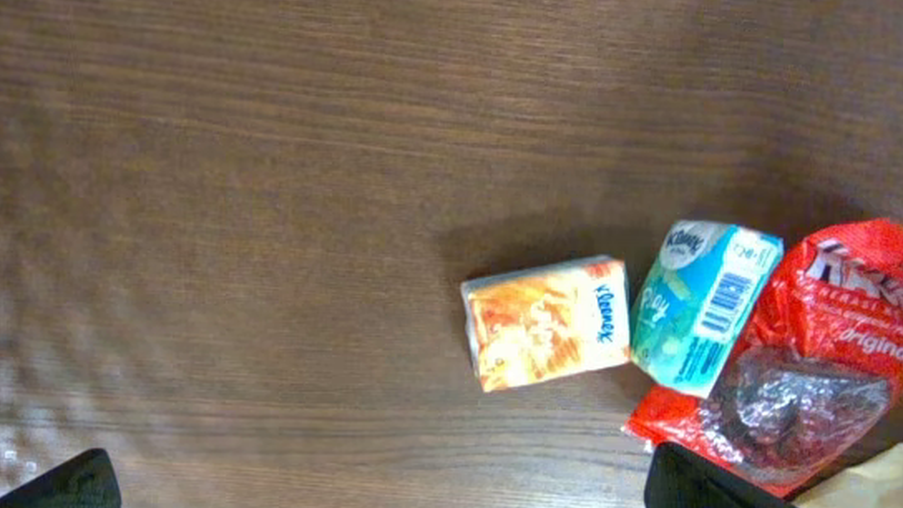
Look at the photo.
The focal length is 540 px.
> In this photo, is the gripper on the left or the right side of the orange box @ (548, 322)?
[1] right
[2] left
2
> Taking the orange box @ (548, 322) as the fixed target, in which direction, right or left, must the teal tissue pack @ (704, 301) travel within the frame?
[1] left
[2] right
1
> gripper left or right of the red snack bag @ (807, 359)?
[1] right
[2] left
2
